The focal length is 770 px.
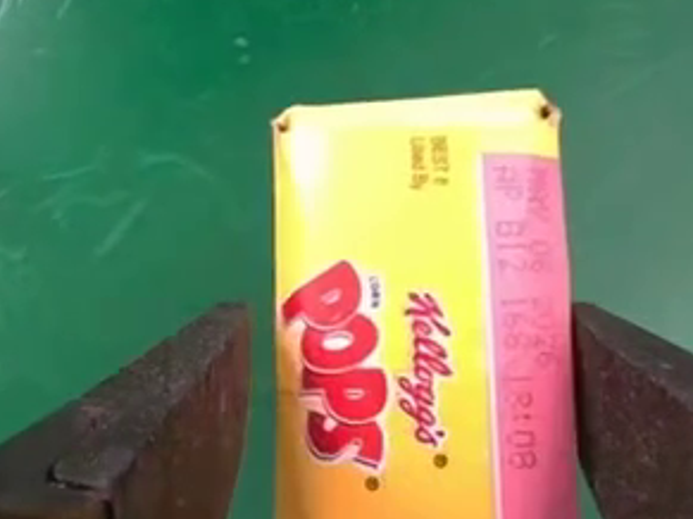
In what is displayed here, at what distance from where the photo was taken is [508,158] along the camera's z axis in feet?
0.341

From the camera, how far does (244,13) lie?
0.805ft

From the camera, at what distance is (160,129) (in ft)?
0.796

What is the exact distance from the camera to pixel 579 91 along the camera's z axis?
23.1 centimetres

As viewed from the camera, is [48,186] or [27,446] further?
[48,186]

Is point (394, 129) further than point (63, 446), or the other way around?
point (394, 129)

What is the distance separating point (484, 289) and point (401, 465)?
0.024 m

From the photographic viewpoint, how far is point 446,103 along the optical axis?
0.106 meters

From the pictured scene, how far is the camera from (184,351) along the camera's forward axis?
0.289 feet

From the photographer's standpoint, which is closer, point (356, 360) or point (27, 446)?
point (27, 446)

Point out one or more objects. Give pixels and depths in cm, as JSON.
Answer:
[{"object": "yellow cereal box", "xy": [425, 360], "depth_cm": 9.8}]

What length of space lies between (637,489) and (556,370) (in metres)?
0.019

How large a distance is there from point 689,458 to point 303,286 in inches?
1.98

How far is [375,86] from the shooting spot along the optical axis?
237 mm

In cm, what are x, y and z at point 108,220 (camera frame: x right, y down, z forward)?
(-7.5, -1.2, 24.0)

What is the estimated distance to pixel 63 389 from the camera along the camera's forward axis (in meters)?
0.233

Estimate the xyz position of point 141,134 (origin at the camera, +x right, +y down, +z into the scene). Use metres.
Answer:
(-0.065, -0.040, 0.243)
